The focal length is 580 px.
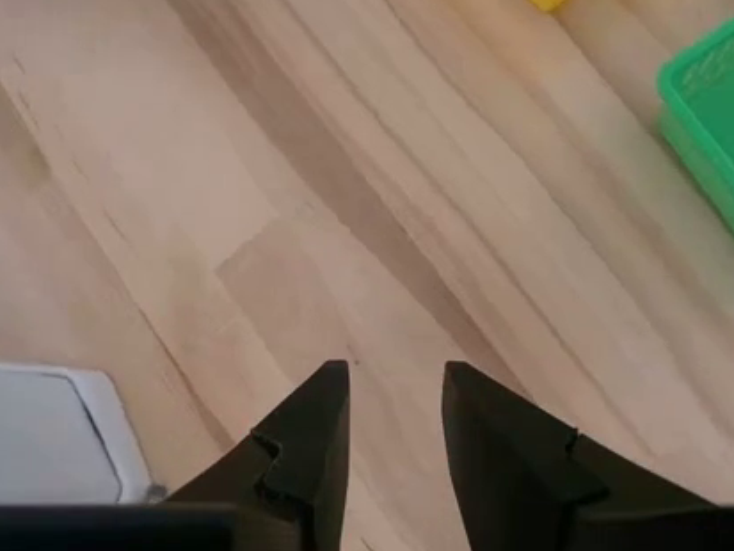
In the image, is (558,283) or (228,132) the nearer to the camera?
(558,283)

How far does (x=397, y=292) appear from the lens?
0.29 m

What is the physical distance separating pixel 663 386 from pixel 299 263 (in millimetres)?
181

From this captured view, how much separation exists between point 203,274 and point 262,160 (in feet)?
0.22

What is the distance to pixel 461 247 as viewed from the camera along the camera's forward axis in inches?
11.07

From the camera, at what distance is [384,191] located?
0.29 metres

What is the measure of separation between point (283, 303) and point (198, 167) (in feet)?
0.28

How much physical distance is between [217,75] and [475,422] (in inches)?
10.69

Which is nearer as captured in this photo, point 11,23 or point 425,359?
point 425,359

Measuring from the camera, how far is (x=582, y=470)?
6.6 cm

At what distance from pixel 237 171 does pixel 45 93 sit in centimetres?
12.8

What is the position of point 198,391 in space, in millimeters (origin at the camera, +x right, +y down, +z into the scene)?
(-90, 62, 301)

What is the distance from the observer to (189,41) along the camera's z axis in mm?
308

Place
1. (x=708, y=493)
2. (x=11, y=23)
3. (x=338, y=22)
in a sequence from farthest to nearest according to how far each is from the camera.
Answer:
(x=11, y=23), (x=338, y=22), (x=708, y=493)

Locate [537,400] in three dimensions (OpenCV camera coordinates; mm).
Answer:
(80, 59, 273)

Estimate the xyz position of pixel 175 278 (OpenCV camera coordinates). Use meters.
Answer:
(-0.103, 0.001, 0.306)

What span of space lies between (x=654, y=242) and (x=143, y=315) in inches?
10.18

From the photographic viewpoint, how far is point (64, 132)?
12.58 inches

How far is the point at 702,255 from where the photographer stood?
0.26 metres

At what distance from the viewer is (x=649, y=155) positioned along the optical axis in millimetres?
269

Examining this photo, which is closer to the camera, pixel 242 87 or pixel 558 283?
pixel 558 283

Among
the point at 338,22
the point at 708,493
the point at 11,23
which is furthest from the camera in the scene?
the point at 11,23

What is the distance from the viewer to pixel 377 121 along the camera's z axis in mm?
290
